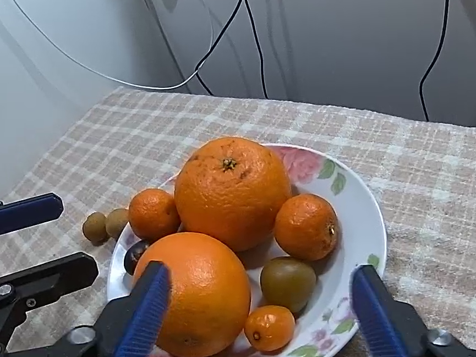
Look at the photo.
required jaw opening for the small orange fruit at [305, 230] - 4 centimeters
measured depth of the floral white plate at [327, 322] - 16 centimeters
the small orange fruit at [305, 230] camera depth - 18 centimeters
